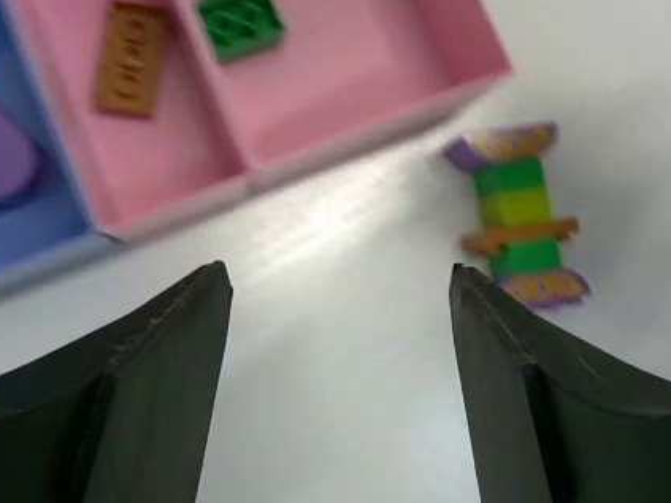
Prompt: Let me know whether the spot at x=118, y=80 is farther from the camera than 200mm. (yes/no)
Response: Yes

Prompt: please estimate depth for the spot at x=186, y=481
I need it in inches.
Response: Around 4.7in

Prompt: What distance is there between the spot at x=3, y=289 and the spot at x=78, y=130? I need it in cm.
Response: Around 9.1cm

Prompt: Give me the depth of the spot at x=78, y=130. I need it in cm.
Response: Around 32.9cm

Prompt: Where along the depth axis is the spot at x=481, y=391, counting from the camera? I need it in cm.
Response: Around 11.3cm

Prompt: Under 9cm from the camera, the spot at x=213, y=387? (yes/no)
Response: No

